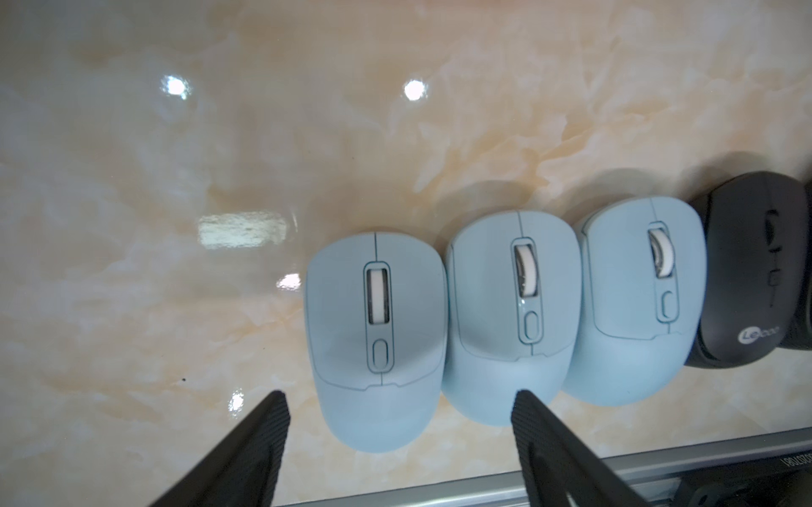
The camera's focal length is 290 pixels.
The end blue mouse located at (375, 338) sits 109 millimetres from the camera.
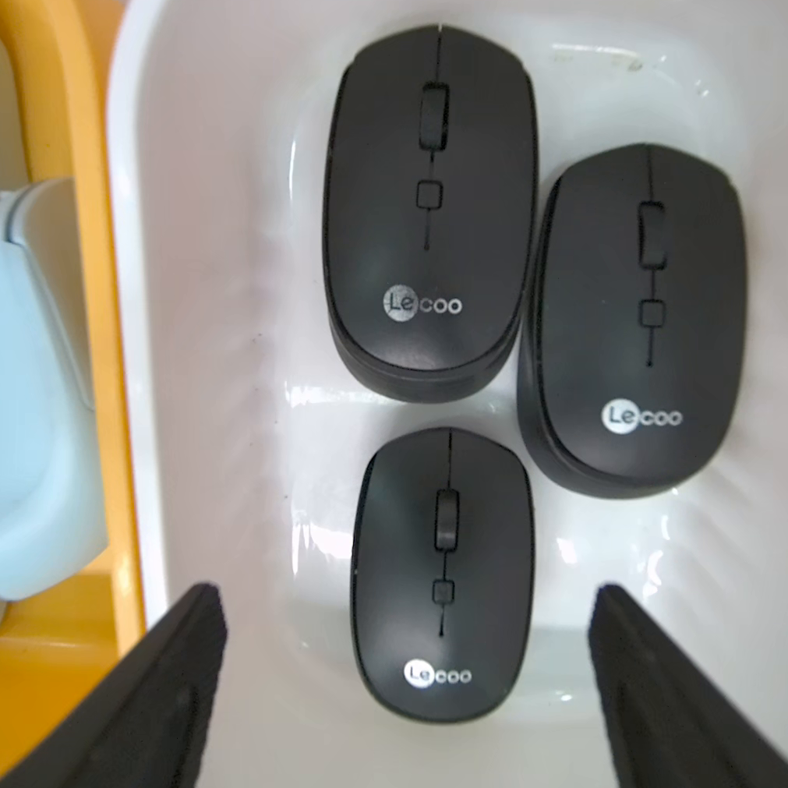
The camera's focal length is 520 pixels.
The white bin located at (196, 201) sits 123 millimetres from the camera.
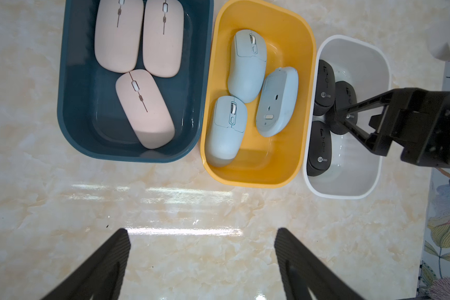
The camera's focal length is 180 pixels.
The pink mice sits 247 millimetres from the camera.
